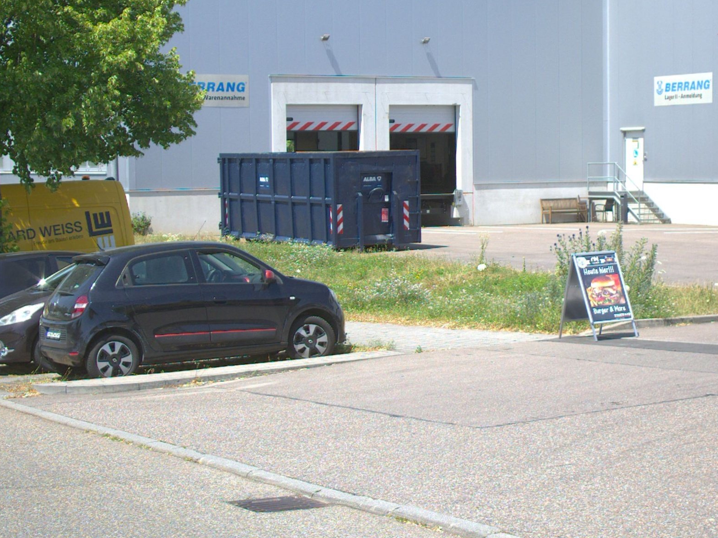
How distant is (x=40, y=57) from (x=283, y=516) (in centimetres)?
1534

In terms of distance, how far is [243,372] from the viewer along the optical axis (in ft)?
56.9

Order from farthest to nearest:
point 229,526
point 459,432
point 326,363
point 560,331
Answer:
point 560,331
point 326,363
point 459,432
point 229,526

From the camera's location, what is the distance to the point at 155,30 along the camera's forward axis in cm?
2345

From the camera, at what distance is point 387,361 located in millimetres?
17927

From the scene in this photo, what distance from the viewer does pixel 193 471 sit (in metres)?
11.3

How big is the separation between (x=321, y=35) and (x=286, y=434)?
39.2 m

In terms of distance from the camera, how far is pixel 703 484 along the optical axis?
9.45 meters

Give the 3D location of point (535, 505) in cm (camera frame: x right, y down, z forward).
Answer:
(102, 135, 908)

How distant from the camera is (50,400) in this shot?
53.9ft

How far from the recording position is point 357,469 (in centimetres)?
1082

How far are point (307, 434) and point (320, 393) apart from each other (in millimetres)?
2809

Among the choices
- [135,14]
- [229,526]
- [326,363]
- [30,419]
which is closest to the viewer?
[229,526]

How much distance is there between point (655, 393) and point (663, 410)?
94 cm

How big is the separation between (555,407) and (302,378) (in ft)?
13.9

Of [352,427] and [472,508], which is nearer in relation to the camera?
[472,508]

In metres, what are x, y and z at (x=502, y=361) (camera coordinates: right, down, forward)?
(1.57, 1.00, 17.16)

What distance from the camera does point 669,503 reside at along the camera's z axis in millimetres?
8745

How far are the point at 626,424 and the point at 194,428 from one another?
377cm

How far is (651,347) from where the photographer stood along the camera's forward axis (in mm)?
17650

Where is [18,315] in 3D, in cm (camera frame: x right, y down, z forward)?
(-428, 58, 1985)

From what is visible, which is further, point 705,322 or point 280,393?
point 705,322

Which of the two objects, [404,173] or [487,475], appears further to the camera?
[404,173]
